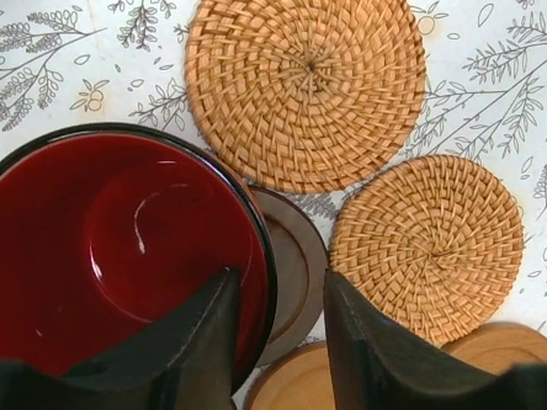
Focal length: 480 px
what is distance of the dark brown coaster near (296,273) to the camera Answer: 23cm.
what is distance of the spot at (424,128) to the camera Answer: 23cm.
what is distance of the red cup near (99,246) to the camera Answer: 18cm.
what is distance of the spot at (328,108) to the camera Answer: 21cm.
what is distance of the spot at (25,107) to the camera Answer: 20cm.
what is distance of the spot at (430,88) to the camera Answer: 23cm.
